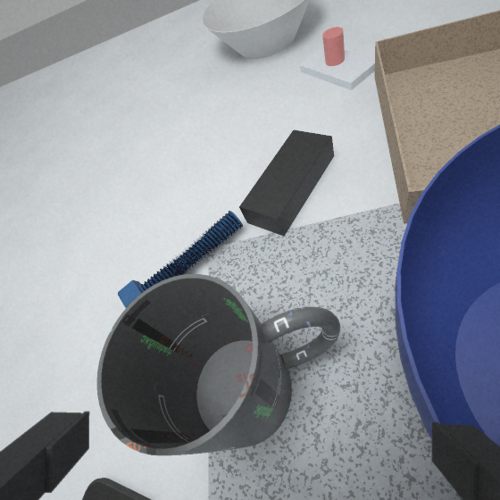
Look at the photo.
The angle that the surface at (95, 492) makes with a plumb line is 90°.
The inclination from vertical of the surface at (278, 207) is 89°.
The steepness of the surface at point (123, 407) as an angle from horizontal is 89°.
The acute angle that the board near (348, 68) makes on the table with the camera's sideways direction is 51°.
